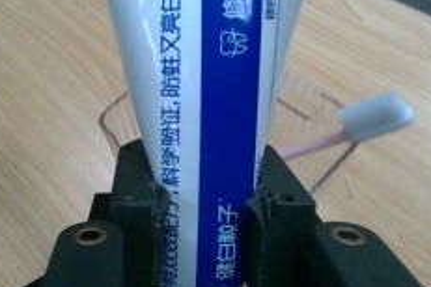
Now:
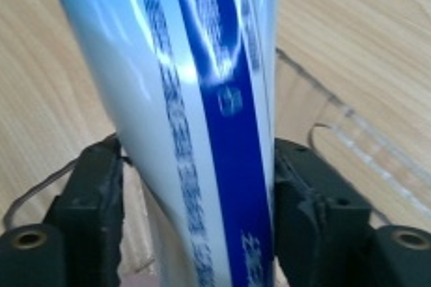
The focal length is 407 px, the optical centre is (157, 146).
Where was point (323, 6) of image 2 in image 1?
hidden
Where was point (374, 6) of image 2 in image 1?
[310, 2]
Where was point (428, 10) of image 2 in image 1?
[349, 1]
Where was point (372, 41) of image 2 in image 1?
[309, 27]
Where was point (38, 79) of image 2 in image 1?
[80, 73]
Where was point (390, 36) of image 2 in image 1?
[322, 22]
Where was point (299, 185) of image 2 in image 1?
on the gripper
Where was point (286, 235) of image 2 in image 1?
on the gripper
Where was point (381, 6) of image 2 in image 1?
[316, 1]
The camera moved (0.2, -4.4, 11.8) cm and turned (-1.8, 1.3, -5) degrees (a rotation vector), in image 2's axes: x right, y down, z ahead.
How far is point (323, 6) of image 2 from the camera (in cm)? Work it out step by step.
In image 1: hidden, so can't triangulate
Depth ≈ 29.5 cm
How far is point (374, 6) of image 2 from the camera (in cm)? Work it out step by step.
In image 1: (310, 2)
Lens distortion: small
Without the rotation = (310, 2) rotated by (1.8, -1.3, 5) degrees = (314, 2)
Disparity in x = 314 − 374 = -60 px
Pixels from centre = 314 − 157 = 157 px
Depth = (focal length × move right − pixels from centre × move ahead) / disparity = (407 × 0.2 − 157 × 11.8) / (-60) = (81.4 − 1852.6) / (-60) = -1771.2 / (-60) = 29.5 cm
